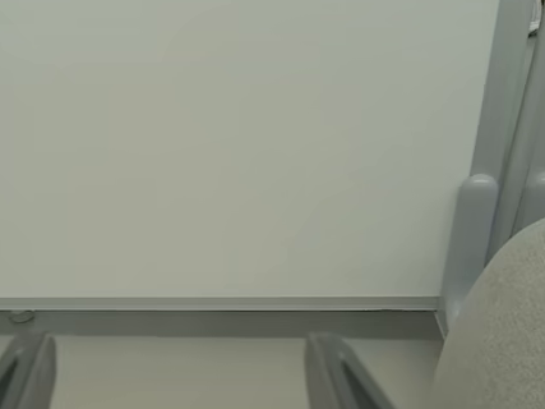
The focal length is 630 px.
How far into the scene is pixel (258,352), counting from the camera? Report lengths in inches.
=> 31.9 in
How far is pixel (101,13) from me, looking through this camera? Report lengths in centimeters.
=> 63.9 cm
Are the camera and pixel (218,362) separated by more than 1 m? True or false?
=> false
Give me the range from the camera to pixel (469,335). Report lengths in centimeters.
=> 44.6 cm
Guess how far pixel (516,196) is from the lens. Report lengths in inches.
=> 28.4 in
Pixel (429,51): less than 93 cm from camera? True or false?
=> true
